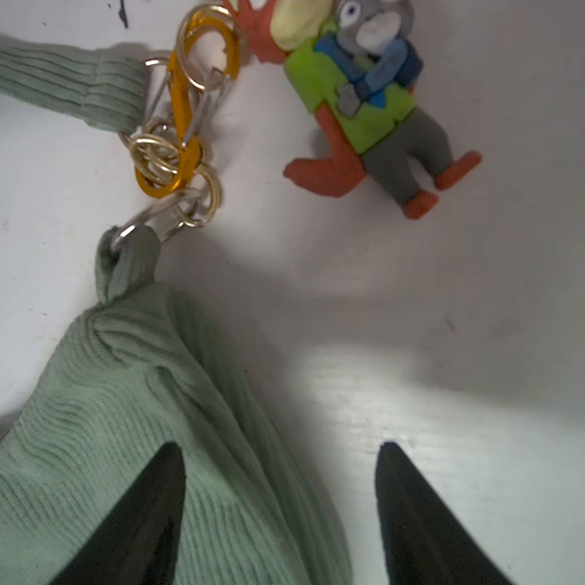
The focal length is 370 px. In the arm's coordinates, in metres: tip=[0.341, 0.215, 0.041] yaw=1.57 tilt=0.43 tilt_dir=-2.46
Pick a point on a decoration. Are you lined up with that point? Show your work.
Decoration: pixel (355, 81)
Where the gripper would land: (307, 397)
Error right in the picture ~ 0.015 m
Error up in the picture ~ 0.089 m
Picture right, in the arm's axes = (cos(yaw), sin(yaw)) = (cos(1.57), sin(1.57)) = (0.001, 1.000)
Picture up, in the arm's axes = (-sin(yaw), cos(yaw)) = (-1.000, 0.001)
Move = error right * picture right + error up * picture up = 0.015 * (0.001, 1.000) + 0.089 * (-1.000, 0.001) = (-0.089, 0.015) m
Target = tip + move = (0.341, 0.215) + (-0.089, 0.015) = (0.252, 0.230) m
Distance to move = sqrt((-0.089)**2 + 0.015**2) = 0.090 m
Lined up (within 0.02 m)? 0.090 >= 0.02, so no
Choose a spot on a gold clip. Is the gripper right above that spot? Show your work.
Gold clip: pixel (190, 110)
Where the gripper would land: (307, 397)
Error right in the picture ~ -0.036 m
Error up in the picture ~ 0.088 m
Picture right, in the arm's axes = (cos(yaw), sin(yaw)) = (cos(1.57), sin(1.57)) = (0.001, 1.000)
Picture up, in the arm's axes = (-sin(yaw), cos(yaw)) = (-1.000, 0.001)
Move = error right * picture right + error up * picture up = -0.036 * (0.001, 1.000) + 0.088 * (-1.000, 0.001) = (-0.088, -0.036) m
Target = tip + move = (0.341, 0.215) + (-0.088, -0.036) = (0.253, 0.179) m
Distance to move = sqrt((-0.088)**2 + (-0.036)**2) = 0.095 m
Lined up (within 0.02 m)? 0.095 >= 0.02, so no
